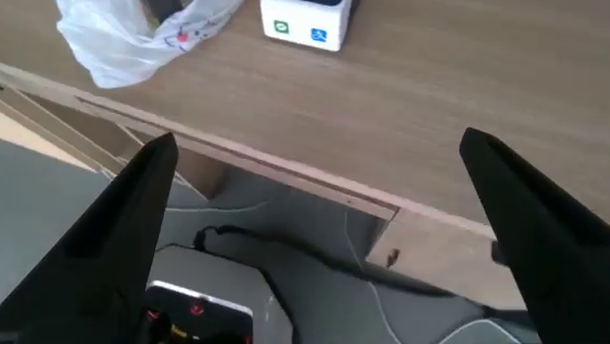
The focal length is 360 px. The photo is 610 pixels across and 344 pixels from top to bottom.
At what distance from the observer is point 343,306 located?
1.030 metres

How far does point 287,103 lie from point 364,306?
0.791 m

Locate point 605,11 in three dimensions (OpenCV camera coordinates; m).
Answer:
(0.359, -0.193, 0.439)

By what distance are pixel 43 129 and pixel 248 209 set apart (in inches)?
23.01

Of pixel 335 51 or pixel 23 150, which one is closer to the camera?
pixel 335 51

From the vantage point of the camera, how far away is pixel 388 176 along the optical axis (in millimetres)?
374

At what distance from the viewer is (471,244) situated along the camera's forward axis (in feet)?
1.718

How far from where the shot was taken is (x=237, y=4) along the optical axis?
17.67 inches

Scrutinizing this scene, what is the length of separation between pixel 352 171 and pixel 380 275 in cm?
76.6

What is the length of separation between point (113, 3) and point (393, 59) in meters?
0.312

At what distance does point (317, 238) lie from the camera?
1.082 metres

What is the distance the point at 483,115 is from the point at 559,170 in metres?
0.090

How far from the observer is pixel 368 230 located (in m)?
1.090

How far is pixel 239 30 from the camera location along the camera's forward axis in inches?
17.87

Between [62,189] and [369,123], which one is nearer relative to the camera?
[369,123]

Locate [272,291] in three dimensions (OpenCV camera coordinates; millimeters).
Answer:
(-93, 338, 1031)

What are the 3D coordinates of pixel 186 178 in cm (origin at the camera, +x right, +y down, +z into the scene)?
(-32.9, 1.6, 99.1)

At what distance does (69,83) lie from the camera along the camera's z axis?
436 mm

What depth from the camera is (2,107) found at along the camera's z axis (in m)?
0.747

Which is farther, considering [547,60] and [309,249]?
[309,249]

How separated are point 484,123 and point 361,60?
0.153m
